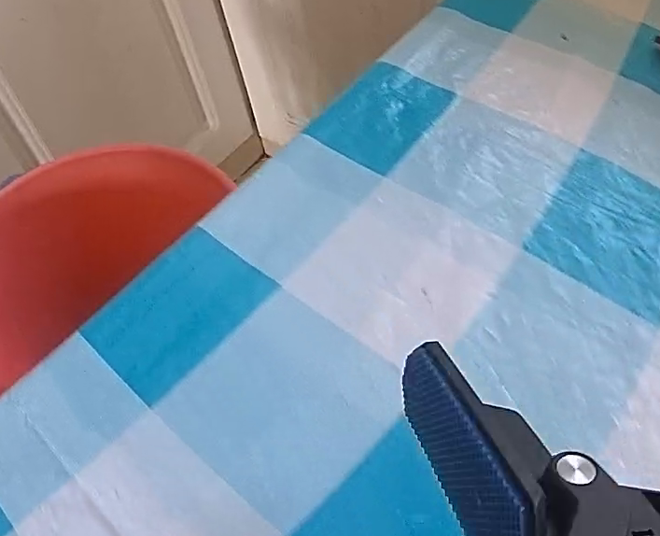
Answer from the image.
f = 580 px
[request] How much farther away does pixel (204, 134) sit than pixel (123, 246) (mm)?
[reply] approx. 424 mm
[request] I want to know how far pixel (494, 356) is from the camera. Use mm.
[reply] approx. 164 mm
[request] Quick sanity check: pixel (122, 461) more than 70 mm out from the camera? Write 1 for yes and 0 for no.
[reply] 1
